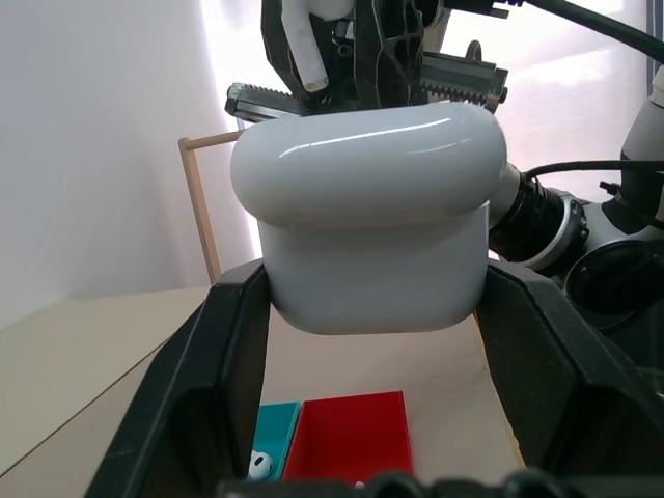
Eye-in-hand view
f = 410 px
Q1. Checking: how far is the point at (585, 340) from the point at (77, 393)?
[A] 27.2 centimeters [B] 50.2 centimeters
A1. B

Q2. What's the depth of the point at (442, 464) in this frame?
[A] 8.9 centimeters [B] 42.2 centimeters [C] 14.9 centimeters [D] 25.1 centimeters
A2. D

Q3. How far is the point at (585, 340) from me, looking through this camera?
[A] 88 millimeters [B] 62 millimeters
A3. B

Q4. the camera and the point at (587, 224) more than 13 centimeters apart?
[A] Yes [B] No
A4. A

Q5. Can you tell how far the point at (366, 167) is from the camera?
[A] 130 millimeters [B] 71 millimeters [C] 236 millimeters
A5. B

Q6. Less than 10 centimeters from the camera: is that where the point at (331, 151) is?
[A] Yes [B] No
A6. A

